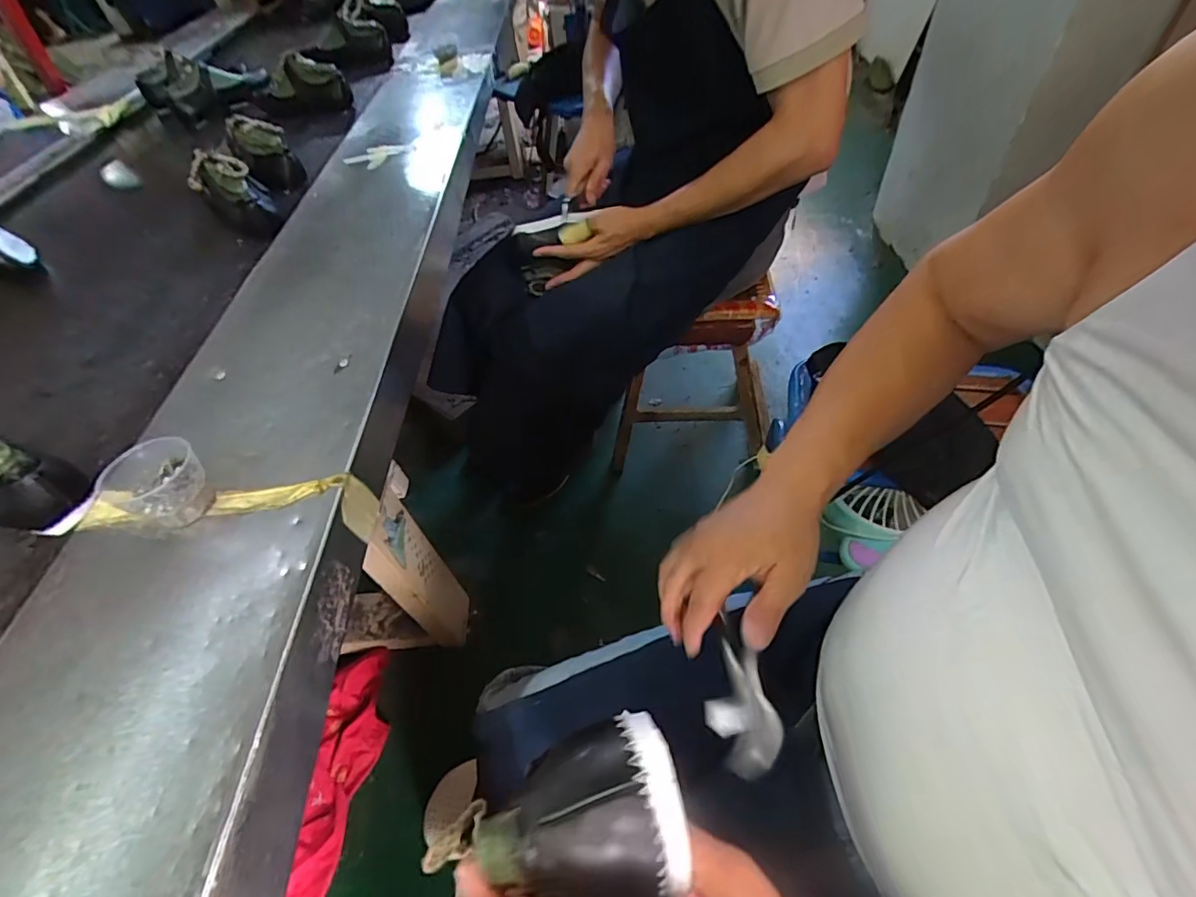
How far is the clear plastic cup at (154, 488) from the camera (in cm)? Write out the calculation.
Endpoints: (95, 489), (213, 489)
Physical size ≈ 9.3 cm
Apparent size = 213 - 95 = 118 px
Focal length ≈ 530 px
Distance from the camera = focal length × physical size / apparent size = 530 × 9.3 / 118 = 41.8 cm
